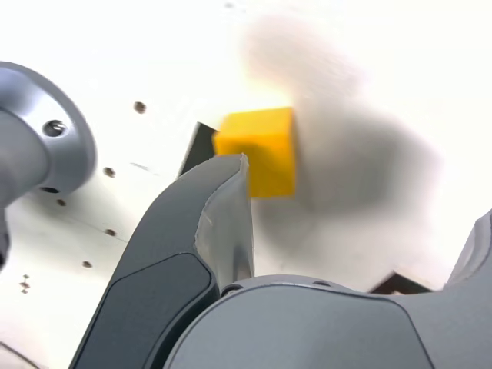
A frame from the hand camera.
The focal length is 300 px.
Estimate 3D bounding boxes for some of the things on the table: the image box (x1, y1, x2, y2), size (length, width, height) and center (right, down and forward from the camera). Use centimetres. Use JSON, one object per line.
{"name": "yellow cube", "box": [213, 108, 295, 197], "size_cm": [4.2, 4.0, 4.1], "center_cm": [0.9, -2.2, 18.2]}

